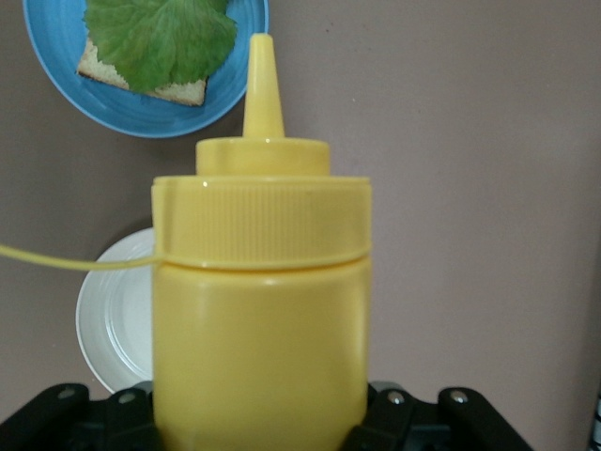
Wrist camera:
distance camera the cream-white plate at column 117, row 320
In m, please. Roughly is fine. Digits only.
0.36
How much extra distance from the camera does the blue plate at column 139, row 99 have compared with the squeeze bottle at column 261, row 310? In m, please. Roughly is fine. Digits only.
0.26
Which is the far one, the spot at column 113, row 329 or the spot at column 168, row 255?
spot at column 113, row 329
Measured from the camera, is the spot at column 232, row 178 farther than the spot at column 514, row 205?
no
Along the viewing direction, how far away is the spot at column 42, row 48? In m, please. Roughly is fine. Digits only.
0.30
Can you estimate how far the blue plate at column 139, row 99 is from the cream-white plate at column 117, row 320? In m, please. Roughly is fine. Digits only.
0.22
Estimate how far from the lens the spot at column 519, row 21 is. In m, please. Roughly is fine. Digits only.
0.34
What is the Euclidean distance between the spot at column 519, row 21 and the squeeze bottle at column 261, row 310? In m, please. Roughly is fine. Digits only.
0.40
